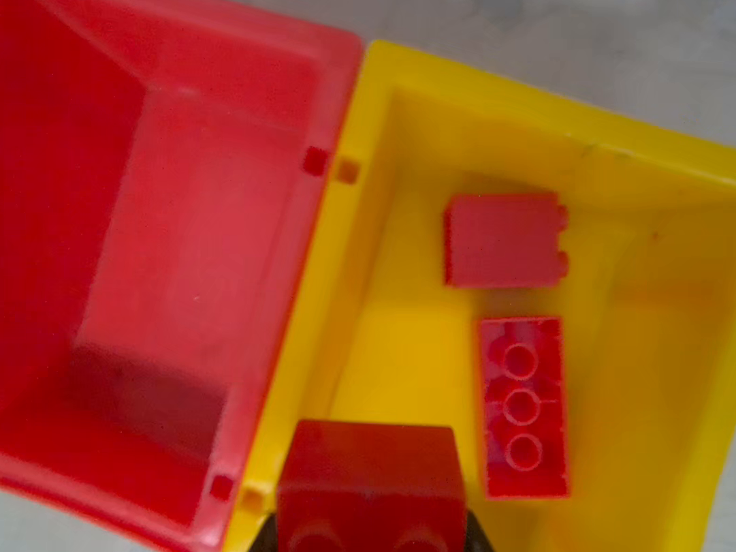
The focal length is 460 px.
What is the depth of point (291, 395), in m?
0.13
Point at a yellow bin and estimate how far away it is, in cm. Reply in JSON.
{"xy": [685, 211], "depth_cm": 13.9}
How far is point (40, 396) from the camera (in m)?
0.20
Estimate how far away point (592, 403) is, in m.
0.17
